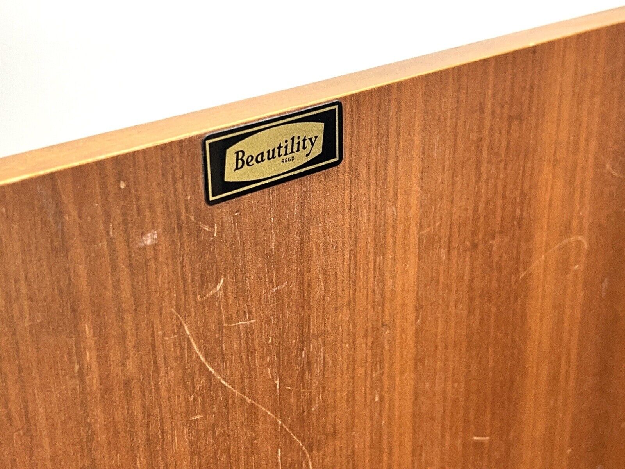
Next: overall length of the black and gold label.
4.6cm
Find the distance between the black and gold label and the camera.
39.7cm
